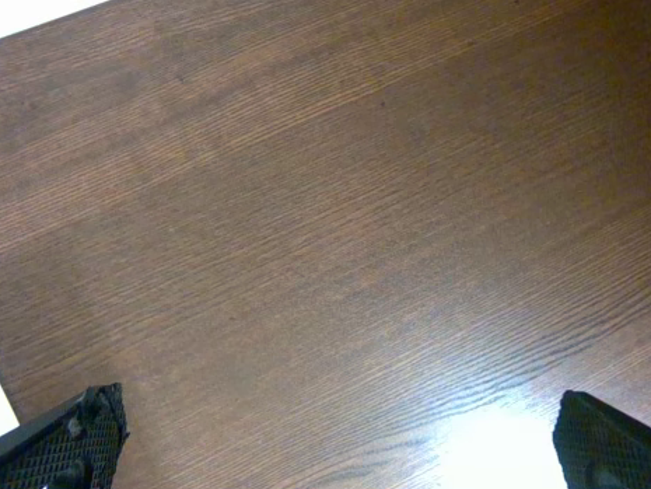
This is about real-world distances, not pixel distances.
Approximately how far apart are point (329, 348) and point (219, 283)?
10.0 cm

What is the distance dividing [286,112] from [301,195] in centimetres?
6.9

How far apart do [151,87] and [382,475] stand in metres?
0.356

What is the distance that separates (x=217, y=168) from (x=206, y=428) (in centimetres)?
20.0

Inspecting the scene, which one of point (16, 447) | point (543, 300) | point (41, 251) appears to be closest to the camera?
point (16, 447)

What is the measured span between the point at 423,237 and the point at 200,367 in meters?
0.203

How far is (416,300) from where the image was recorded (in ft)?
1.202

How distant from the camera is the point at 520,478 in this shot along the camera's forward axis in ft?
1.186

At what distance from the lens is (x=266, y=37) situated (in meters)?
0.375

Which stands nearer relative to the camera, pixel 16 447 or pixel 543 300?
pixel 16 447

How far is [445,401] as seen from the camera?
0.362 metres

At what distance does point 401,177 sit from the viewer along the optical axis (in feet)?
1.228

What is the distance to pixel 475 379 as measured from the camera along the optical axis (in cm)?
36.5

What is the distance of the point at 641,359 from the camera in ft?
1.242

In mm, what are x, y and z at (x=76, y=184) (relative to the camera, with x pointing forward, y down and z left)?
(352, -46, 191)

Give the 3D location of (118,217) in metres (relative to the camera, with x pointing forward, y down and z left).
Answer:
(0.352, -0.020, 0.159)

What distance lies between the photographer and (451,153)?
38.0cm

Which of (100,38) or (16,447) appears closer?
(16,447)

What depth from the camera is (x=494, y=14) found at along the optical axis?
1.295 ft

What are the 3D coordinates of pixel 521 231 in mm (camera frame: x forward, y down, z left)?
(379, -11, -166)

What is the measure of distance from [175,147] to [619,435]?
0.350 metres

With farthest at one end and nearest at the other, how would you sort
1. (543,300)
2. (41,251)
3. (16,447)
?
(543,300) > (41,251) > (16,447)

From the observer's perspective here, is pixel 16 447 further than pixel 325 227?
No
